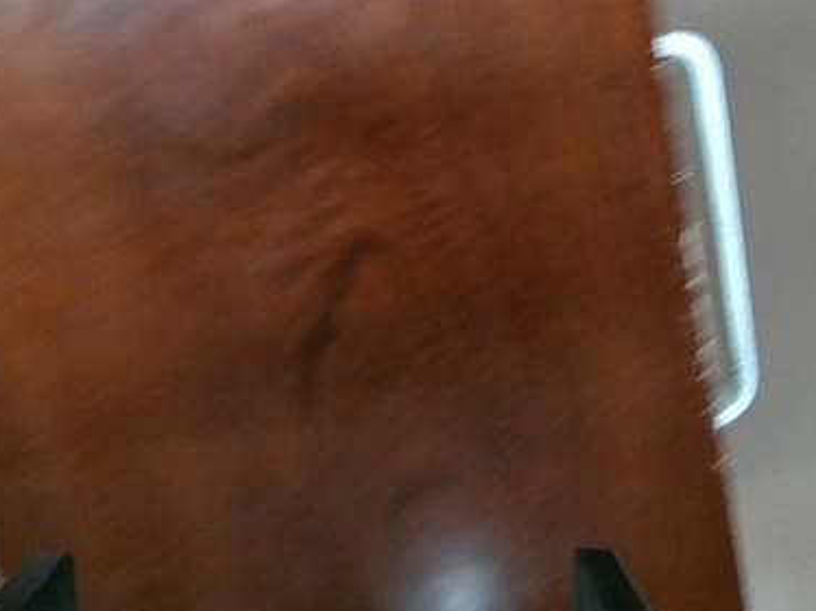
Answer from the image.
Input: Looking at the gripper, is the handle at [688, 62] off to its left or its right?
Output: right
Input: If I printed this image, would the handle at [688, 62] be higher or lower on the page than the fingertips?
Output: higher
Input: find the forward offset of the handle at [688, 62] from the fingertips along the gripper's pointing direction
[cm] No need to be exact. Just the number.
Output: 31
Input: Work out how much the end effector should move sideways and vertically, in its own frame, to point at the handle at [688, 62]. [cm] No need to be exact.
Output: right by 18, then up by 14
